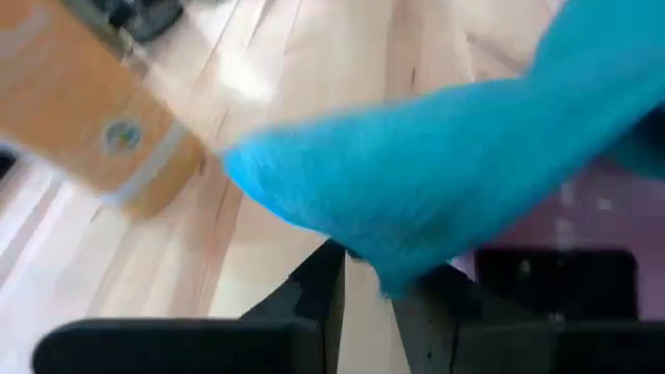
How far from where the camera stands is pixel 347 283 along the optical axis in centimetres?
15.4

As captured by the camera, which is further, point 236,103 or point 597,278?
point 236,103

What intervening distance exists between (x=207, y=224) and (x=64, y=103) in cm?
9.7

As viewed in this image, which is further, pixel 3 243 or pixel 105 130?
pixel 3 243

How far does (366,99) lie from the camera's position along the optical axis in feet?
0.725

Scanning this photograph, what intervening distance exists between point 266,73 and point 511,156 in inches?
9.64

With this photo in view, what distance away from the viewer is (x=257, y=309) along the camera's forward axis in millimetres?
62

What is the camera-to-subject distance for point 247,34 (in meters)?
0.344

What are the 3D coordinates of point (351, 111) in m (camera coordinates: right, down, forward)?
(0.011, -0.051, 0.219)

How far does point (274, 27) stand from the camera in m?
0.331

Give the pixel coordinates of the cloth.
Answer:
[436, 165]

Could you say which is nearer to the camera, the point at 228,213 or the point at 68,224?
the point at 228,213

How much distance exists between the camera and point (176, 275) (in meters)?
0.195

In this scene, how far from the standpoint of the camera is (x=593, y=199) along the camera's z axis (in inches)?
5.29

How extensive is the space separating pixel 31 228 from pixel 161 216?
152 mm

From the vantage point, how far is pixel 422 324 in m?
0.072

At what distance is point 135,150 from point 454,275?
0.203 metres

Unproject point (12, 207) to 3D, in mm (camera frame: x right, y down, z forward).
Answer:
(-309, 16, 319)
